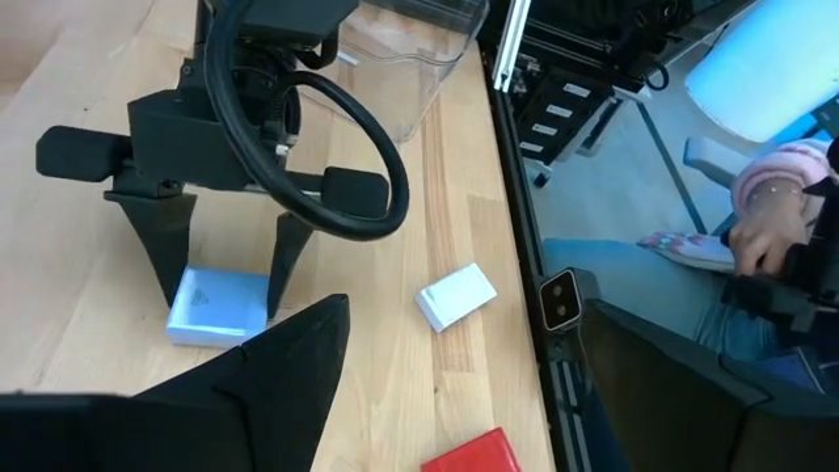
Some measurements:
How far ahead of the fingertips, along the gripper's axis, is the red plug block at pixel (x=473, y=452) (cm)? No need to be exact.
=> Looks like 12 cm.
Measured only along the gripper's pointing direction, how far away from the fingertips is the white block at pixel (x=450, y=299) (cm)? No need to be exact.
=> 20 cm forward.
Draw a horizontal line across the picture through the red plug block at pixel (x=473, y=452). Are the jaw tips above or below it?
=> In the picture, the jaw tips are above the red plug block at pixel (x=473, y=452).
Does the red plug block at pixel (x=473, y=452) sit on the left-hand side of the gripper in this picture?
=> No
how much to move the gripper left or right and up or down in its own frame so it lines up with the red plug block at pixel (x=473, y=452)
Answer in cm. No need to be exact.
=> It's 2 cm right and 17 cm down.
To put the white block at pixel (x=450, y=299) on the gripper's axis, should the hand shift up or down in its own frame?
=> It's down.
